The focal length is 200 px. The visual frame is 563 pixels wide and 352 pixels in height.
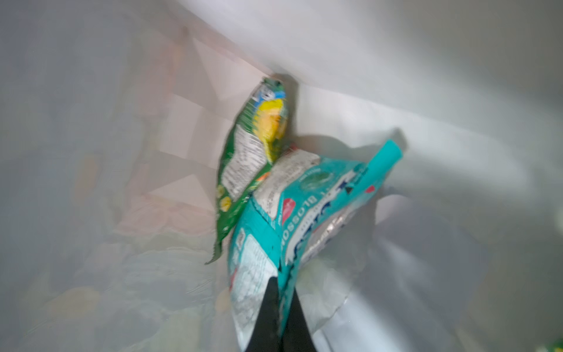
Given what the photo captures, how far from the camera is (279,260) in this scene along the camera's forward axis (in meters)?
0.093

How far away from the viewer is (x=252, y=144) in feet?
0.556

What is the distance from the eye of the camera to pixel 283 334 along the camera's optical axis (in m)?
0.064

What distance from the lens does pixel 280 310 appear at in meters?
0.072

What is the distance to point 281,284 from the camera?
8.5cm

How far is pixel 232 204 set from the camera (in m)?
0.170

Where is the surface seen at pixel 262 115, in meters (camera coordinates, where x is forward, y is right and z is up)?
(0.166, -0.015, 0.045)

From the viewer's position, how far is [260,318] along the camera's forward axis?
0.224 feet

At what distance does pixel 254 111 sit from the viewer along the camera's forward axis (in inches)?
6.80

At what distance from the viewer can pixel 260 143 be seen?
163 millimetres
